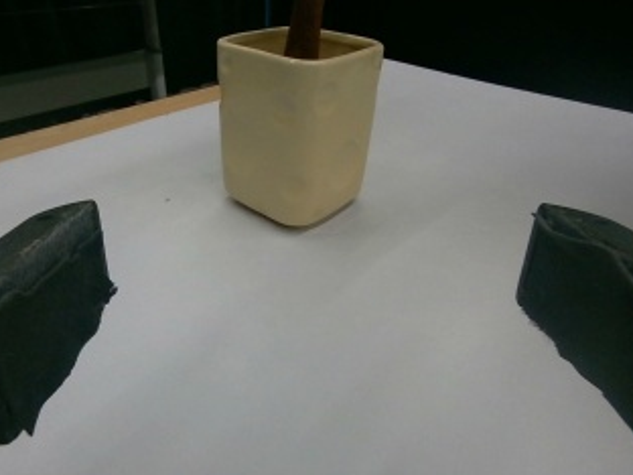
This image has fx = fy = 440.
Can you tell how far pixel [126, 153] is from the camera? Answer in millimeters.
373 millimeters.
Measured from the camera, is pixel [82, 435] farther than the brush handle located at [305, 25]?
No
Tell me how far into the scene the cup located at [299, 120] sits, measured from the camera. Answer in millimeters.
I'd estimate 248 millimeters.
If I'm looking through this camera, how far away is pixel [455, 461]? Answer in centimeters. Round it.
The camera is 18 centimeters from pixel [455, 461].
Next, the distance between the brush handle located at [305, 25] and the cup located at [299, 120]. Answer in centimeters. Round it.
My estimate is 5 centimeters.
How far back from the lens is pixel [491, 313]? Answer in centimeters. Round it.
The camera is 25 centimeters from pixel [491, 313].
